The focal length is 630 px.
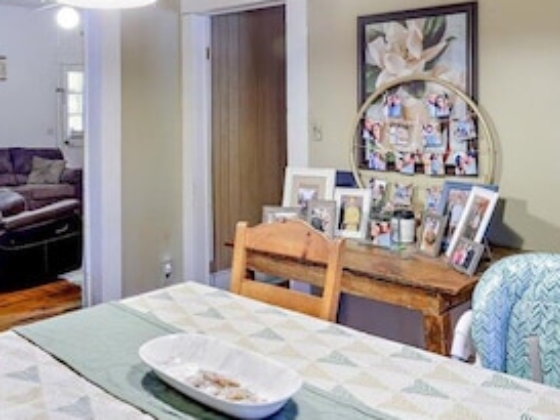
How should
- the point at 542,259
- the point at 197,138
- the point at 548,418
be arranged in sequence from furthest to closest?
the point at 197,138, the point at 542,259, the point at 548,418

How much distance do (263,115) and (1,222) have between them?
2042 millimetres

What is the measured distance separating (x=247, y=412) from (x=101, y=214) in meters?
2.54

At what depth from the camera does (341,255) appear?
1.94 meters

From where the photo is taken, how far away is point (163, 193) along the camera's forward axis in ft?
12.9

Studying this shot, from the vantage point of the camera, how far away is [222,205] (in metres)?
4.28

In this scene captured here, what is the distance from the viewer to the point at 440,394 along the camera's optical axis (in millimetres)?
1443

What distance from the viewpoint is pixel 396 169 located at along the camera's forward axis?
2.93m

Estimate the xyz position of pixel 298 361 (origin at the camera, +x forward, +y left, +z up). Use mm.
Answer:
(1607, -39, -360)

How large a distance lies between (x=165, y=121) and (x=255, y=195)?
3.43 feet

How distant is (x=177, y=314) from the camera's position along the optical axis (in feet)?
6.28

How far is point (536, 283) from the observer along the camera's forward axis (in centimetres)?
182

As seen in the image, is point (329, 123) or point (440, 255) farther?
point (329, 123)

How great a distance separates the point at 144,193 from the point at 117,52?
875 millimetres

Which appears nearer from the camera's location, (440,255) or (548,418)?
(548,418)

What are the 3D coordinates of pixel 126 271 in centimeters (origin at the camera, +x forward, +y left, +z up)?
(377, 92, -35)

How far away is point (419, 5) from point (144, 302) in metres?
1.78

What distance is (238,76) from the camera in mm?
4358

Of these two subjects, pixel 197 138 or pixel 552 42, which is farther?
pixel 197 138

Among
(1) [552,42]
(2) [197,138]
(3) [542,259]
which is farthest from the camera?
(2) [197,138]

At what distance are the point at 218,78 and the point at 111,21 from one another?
2.95ft

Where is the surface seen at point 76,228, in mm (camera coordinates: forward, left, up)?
(4996, 1635, -135)

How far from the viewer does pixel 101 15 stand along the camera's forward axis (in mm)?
3415
